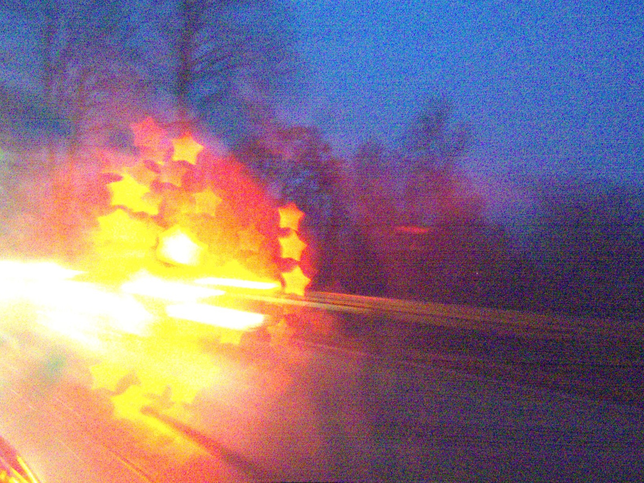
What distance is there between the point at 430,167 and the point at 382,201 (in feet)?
35.3

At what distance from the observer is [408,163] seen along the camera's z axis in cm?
5364

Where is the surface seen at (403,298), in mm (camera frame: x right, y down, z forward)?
(1234, 842, 6113)

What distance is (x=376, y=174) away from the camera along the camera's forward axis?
160ft

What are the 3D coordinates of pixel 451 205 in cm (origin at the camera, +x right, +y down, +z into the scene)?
(1394, -377, 4368)

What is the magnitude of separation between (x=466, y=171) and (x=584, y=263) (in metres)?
16.7

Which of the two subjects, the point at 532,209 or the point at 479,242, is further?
the point at 479,242

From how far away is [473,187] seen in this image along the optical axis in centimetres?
4263

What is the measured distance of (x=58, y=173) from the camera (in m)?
23.5

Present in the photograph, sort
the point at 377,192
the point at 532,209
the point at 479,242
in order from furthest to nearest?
the point at 479,242 > the point at 377,192 > the point at 532,209

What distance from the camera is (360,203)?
49.4 metres

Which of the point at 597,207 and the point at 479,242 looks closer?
the point at 597,207

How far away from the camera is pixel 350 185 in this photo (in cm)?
4627

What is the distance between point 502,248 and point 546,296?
43089 millimetres

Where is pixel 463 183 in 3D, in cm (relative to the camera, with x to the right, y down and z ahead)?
(1434, -568, 4099)

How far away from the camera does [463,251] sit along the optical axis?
40.4 m

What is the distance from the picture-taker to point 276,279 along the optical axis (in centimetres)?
495

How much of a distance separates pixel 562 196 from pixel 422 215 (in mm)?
15522

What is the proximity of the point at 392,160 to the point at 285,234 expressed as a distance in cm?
1619

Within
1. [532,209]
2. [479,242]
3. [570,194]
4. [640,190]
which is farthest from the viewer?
[479,242]

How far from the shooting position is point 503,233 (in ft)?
199

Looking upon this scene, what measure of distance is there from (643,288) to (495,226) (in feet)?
118

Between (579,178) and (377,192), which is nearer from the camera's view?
(579,178)
